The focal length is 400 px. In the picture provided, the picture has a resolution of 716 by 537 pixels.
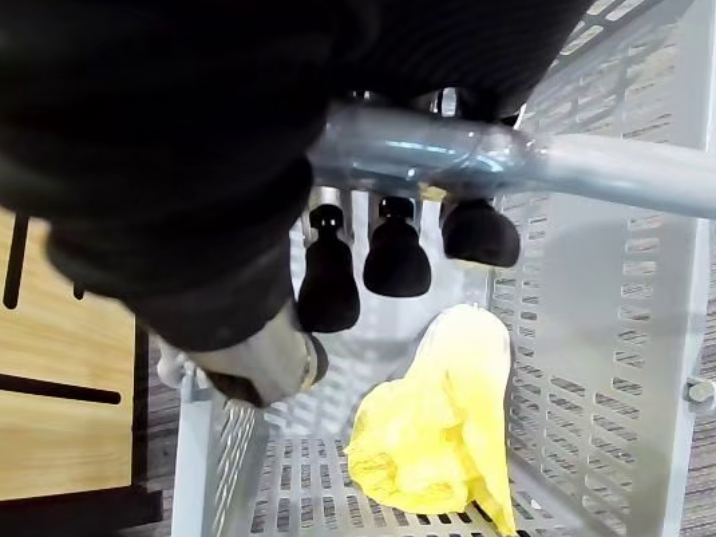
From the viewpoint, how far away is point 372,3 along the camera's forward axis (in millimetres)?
54

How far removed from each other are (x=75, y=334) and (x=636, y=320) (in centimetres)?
50.1

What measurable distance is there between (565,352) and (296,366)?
0.839 feet

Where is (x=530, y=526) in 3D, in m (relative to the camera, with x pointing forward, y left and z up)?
(0.265, -0.110, -0.166)

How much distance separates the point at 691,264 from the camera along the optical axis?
0.702 feet

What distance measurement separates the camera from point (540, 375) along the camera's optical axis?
0.313 metres

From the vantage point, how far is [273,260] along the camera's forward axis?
0.065 m

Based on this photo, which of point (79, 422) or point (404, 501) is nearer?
point (404, 501)

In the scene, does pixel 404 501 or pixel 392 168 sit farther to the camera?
pixel 404 501

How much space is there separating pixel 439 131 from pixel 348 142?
0.064 feet

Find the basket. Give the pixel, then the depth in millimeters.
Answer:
[679,380], 217 millimeters

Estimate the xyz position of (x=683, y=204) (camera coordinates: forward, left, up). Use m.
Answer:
(0.107, -0.081, 0.016)

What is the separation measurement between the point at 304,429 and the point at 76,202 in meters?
0.346

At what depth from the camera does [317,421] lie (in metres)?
0.349

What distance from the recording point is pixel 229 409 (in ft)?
0.657

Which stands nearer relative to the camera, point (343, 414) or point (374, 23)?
point (374, 23)

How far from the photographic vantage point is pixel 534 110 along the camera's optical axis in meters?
0.334

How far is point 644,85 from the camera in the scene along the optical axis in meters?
0.246
